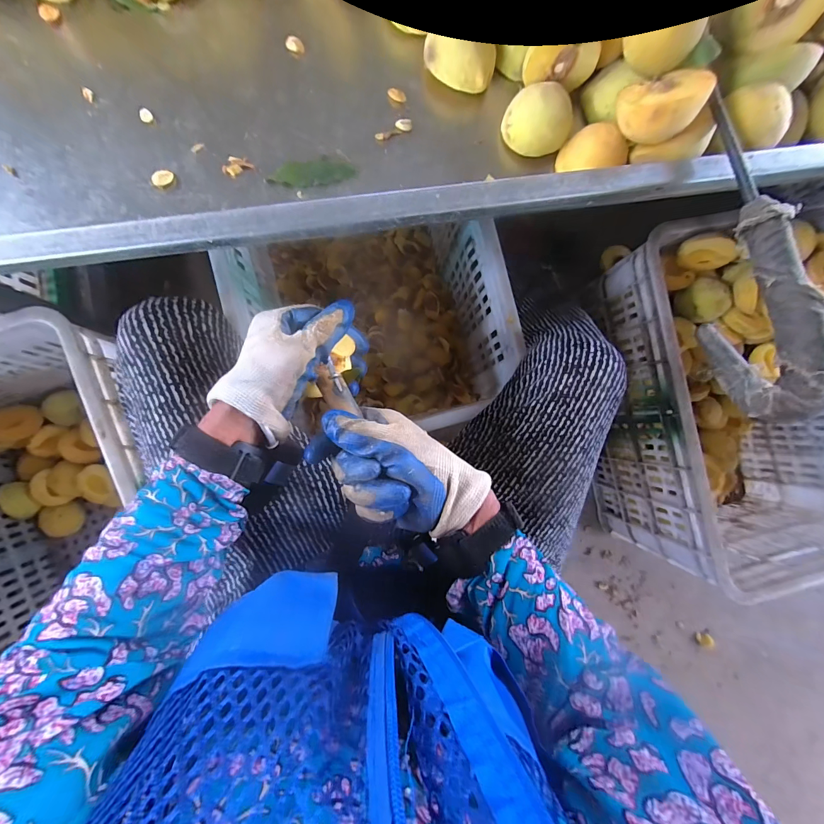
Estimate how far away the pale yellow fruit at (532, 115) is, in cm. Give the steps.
Edges: (536, 82), (536, 158)
True size: about 7.0 cm
Size in the image = 158 - 82 = 76 px
Focal length: about 350 px
Depth = focal length * true size / size in the image = 350 * 7.0 / 76 = 32.2 cm
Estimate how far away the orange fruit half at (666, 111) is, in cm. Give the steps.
Edges: (615, 117), (716, 84)
True size: about 8.8 cm
Size in the image = sqrt((716 - 615)^2 + (117 - 84)^2) = 106 px
Depth = focal length * true size / size in the image = 350 * 8.8 / 106 = 29.1 cm
